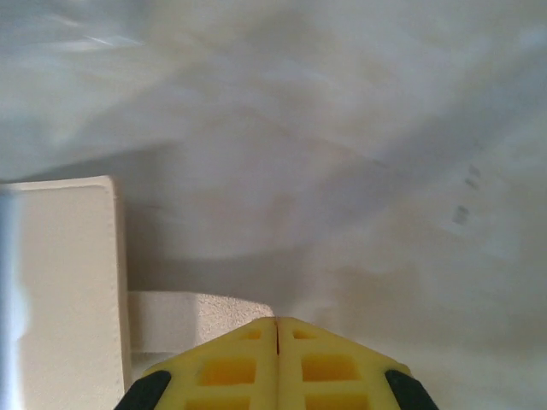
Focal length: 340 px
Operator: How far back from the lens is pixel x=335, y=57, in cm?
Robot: 12.6
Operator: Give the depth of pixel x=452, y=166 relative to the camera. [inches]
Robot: 4.7
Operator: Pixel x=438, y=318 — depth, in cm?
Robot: 12.1
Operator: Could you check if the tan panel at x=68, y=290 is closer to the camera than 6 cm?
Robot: No.
